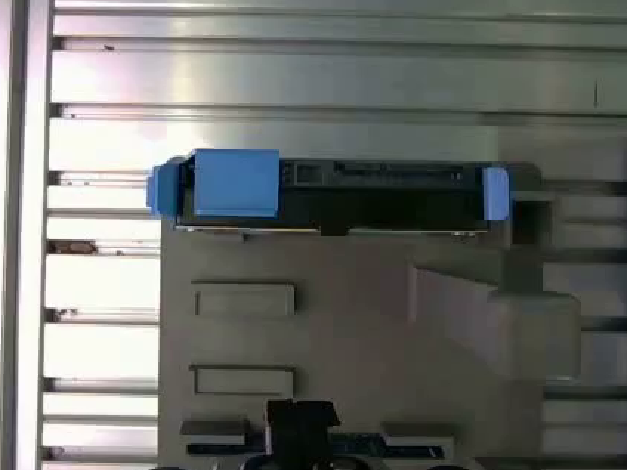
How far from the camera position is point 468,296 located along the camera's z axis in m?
0.243

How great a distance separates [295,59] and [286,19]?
2.4cm

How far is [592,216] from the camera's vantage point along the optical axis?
1.174 ft

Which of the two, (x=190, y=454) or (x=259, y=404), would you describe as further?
(x=259, y=404)

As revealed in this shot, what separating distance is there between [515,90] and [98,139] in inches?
9.69

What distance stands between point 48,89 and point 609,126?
1.089 feet

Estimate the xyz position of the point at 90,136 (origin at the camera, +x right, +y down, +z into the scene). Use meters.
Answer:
(-0.130, -0.057, 0.330)

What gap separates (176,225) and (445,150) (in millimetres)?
210

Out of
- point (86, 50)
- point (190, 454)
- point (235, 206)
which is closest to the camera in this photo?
point (235, 206)

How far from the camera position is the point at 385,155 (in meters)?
0.346

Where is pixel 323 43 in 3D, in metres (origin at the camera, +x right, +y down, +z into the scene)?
(0.006, -0.113, 0.342)

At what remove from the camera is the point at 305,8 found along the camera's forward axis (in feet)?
1.116

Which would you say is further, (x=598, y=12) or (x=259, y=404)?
(x=598, y=12)

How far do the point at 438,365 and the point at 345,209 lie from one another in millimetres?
185

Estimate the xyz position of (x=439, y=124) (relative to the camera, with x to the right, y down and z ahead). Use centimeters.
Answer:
(7.3, -6.5, 34.8)

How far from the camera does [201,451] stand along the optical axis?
30.7 centimetres

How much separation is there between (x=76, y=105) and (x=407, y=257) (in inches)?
8.34

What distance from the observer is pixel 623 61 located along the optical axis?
1.174ft

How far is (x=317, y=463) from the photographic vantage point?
12.0 centimetres

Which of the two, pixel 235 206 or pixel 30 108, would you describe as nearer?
pixel 235 206

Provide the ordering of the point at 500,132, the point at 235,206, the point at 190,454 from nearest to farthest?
the point at 235,206 → the point at 190,454 → the point at 500,132

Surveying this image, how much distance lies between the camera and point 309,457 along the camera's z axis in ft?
0.409

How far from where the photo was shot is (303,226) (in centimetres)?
18.7
